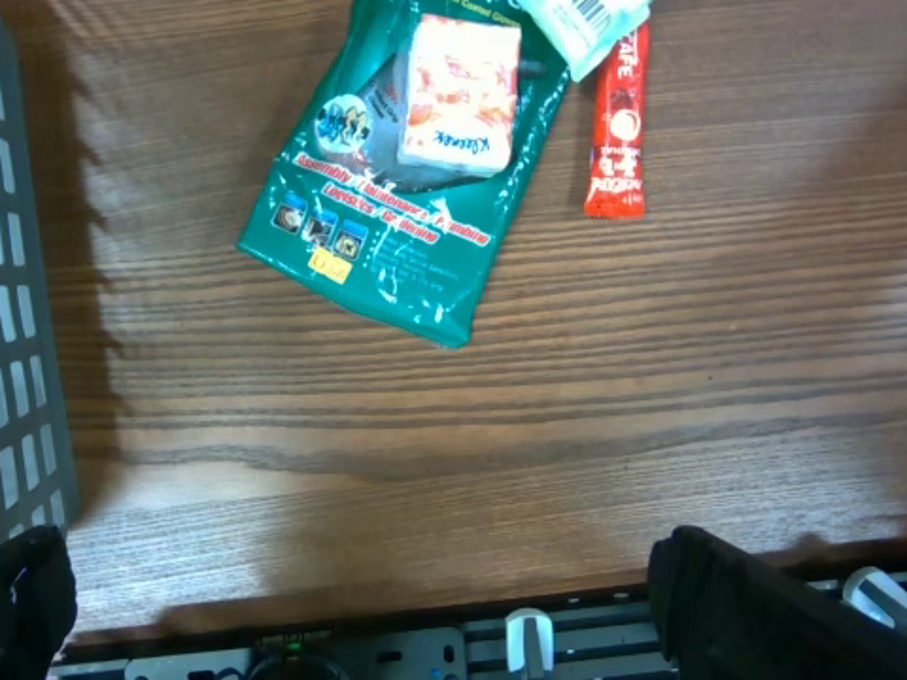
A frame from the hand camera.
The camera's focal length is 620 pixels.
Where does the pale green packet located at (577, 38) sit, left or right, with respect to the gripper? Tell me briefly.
Pretty sure it's right.

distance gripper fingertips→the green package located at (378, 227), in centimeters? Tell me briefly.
25.6 cm, roughly.

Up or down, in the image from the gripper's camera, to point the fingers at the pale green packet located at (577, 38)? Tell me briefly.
Head up to aim at the pale green packet located at (577, 38).

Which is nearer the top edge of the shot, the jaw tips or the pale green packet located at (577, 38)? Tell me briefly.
The pale green packet located at (577, 38) is closer to the top edge than the jaw tips.

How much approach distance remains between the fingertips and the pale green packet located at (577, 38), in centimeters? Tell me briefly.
About 28.0 cm, forward only.

